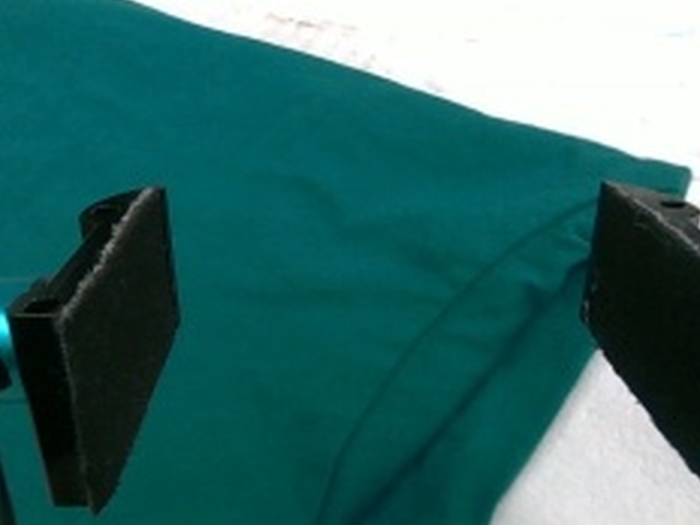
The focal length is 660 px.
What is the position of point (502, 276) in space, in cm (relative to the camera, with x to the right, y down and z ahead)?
(4.2, 0.4, 18.3)

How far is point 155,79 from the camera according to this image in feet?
0.887

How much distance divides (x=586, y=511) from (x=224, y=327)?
10.6 cm

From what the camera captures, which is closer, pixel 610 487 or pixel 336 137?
pixel 610 487

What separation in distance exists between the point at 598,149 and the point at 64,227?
7.11 inches

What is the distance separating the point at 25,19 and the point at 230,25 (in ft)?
0.350

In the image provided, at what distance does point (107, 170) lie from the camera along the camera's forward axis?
242 millimetres

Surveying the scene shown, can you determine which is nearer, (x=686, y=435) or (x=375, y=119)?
(x=686, y=435)

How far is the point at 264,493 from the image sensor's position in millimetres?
163

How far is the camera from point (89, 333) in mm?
81

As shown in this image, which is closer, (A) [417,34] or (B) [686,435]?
(B) [686,435]

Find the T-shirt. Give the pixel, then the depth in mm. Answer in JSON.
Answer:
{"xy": [294, 279], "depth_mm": 197}

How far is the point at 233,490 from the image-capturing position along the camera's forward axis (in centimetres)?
16.4

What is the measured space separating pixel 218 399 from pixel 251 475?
0.079ft

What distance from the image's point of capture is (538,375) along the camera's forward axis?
0.169 meters

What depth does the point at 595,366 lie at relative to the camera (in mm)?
172

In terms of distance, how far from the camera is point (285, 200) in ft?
0.711

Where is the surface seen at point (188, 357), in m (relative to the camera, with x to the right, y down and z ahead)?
(-0.047, 0.028, 0.188)
